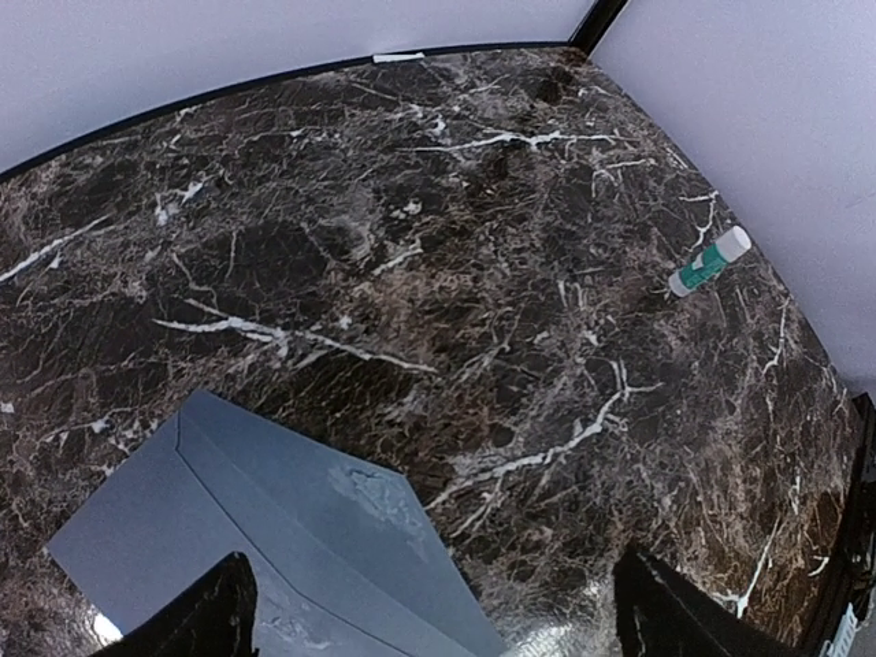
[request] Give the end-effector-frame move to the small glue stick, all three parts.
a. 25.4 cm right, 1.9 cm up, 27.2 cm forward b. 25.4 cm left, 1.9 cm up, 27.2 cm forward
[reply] a
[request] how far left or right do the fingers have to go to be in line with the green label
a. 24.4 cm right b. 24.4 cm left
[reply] a
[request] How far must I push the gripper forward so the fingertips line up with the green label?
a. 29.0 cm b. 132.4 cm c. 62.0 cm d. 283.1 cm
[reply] a
